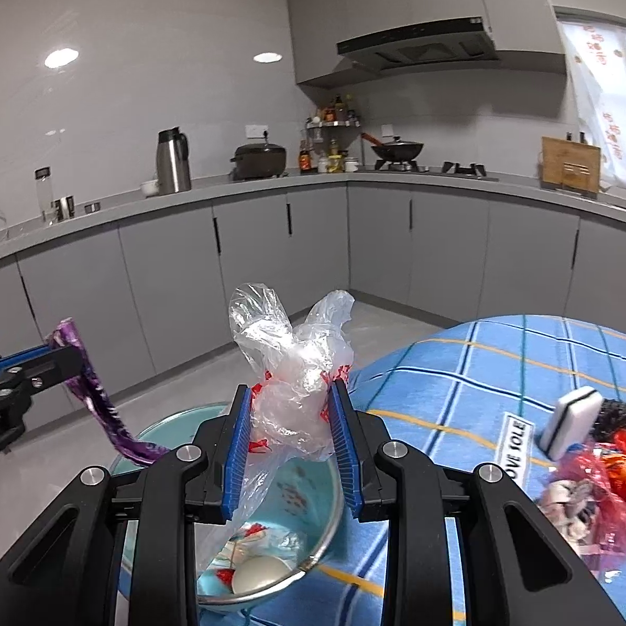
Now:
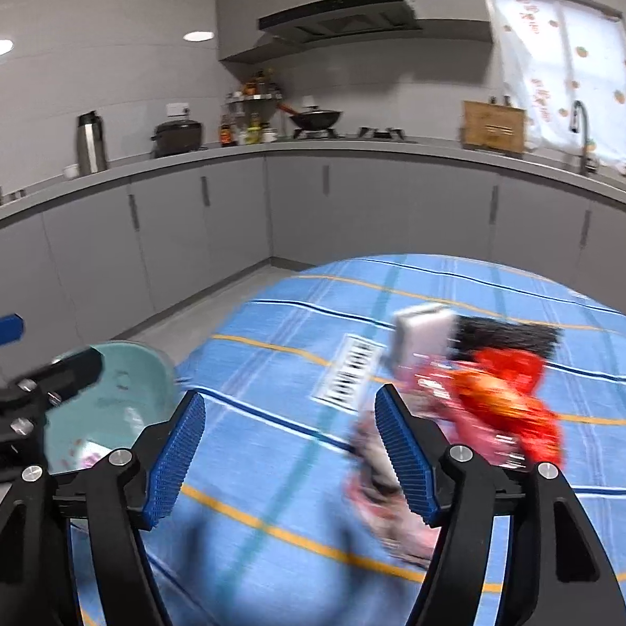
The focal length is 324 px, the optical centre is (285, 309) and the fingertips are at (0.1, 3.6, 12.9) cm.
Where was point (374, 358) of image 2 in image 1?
[526, 437]
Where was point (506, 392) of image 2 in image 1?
out of view
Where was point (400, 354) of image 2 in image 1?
[556, 437]
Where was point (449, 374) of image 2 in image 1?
[602, 459]
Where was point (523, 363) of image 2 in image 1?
out of view
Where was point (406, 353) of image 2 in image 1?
[563, 437]
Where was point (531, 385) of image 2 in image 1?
out of view
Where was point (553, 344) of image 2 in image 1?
out of view
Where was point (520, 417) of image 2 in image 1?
out of view
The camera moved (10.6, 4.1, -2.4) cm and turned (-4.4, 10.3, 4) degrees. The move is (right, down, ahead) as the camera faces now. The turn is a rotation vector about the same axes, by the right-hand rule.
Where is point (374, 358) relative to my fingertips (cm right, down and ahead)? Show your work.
In image 1: (526, 437)
Lens distortion: too large to triangulate
Depth by eye ~ 28.7 cm
Right of the camera ~ 8.1 cm
Down from the camera ~ 4.4 cm
Offset = (right, down, depth) - fingertips = (8.1, 4.4, 28.7) - (0.1, 3.6, 12.9) = (8.0, 0.8, 15.8) cm
Is that point where the fingertips would close? no
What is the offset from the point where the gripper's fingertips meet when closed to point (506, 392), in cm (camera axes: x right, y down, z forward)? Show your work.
In image 1: out of view, so can't triangulate
Depth by eye ~ 17.1 cm
Right of the camera ~ 14.5 cm
Down from the camera ~ 5.4 cm
Offset = (right, down, depth) - fingertips = (14.5, 5.4, 17.1) - (0.1, 3.6, 12.9) = (14.4, 1.8, 4.2) cm
Is that point where the fingertips would close? no
